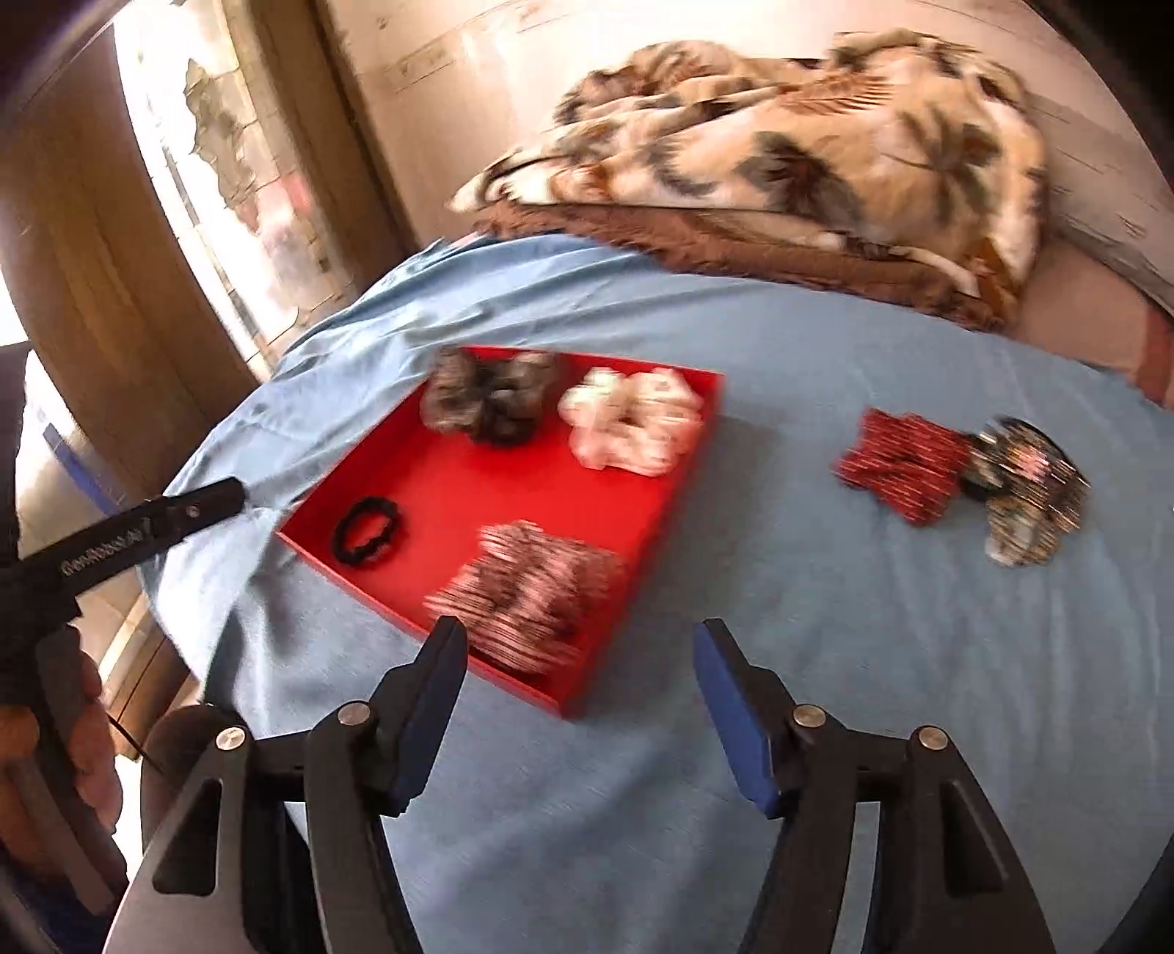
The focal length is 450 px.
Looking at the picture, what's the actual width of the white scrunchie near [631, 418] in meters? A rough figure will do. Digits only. 0.09
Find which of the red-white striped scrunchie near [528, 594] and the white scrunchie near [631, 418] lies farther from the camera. white scrunchie
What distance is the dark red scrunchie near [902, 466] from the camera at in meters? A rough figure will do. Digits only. 0.22
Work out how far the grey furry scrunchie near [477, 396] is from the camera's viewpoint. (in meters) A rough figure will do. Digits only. 0.31
